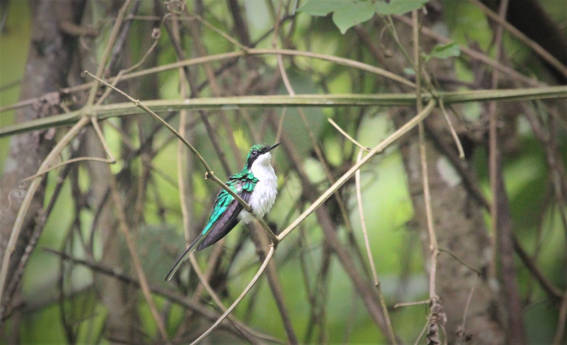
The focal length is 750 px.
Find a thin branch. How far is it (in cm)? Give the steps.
Pixel: (360, 164)
Opposite edges: (278, 237), (434, 102)
Span in the image = √((434 − 278)² + (237 − 102)²) = 206 px
Physical span ≈ 15.6 cm
Distance = focal length × physical span ÷ span in the image = 750 × 15.6 ÷ 206 = 56.8 cm
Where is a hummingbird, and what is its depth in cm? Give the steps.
Pixel: (230, 208)
Opposite edges: (167, 280), (280, 143)
Span in the image = √((280 − 167)² + (280 − 143)²) = 178 px
Physical span ≈ 11.4 cm
Distance = focal length × physical span ÷ span in the image = 750 × 11.4 ÷ 178 = 48.0 cm
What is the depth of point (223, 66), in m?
0.762
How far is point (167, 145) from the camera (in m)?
0.706
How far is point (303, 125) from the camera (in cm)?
67.9
